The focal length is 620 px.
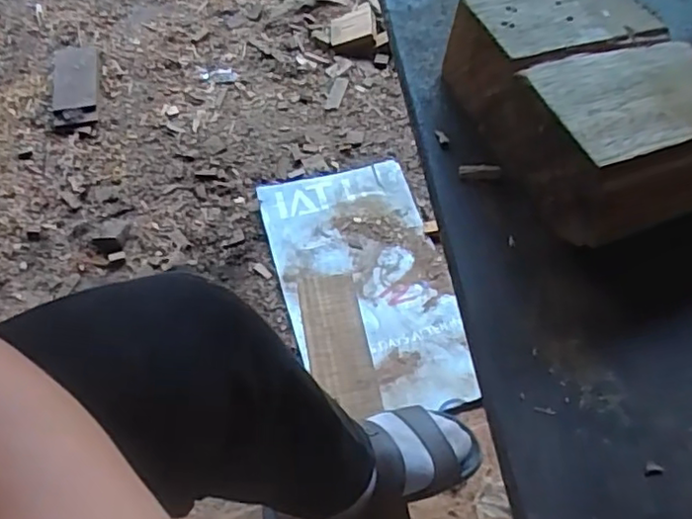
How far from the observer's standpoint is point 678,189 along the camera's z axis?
196 millimetres

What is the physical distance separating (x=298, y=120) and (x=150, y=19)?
23.73 inches

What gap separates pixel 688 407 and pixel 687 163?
0.242 ft

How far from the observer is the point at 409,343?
45.82 inches

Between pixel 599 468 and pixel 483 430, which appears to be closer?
pixel 599 468

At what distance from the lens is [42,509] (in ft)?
0.633

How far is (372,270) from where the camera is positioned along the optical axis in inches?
49.43

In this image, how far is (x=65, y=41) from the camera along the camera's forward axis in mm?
1636

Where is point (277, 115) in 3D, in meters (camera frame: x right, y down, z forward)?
(-0.170, -0.357, 1.492)

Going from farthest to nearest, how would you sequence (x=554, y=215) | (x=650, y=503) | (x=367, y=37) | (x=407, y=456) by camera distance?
(x=367, y=37), (x=407, y=456), (x=554, y=215), (x=650, y=503)

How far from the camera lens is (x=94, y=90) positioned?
1459mm

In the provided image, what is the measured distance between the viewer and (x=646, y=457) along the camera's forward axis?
7.08 inches

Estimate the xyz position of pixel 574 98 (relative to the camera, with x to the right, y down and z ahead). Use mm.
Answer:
(76, -54, 204)

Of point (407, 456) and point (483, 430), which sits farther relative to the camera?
point (483, 430)

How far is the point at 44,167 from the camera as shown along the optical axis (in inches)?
54.84

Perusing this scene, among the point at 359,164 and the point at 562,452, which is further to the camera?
the point at 359,164

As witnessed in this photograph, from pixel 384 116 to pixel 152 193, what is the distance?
577 mm

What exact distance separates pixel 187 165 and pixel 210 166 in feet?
0.179

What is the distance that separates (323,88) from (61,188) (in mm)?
671

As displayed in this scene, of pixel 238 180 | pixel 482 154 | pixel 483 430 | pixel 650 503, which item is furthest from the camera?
pixel 238 180

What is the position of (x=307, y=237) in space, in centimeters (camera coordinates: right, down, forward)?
(-7.9, -4.8, 128.1)

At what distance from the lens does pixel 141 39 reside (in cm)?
167.3

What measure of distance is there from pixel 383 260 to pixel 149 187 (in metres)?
0.540
